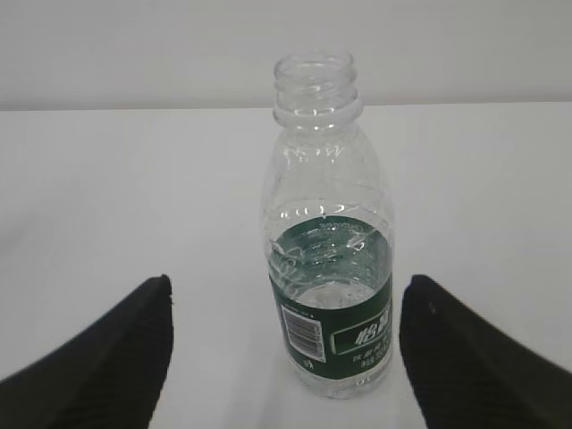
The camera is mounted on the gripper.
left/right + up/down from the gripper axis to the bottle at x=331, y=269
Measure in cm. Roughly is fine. right by 2 cm, down by 3 cm
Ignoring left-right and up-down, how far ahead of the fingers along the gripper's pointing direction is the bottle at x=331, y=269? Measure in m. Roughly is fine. 0.05 m
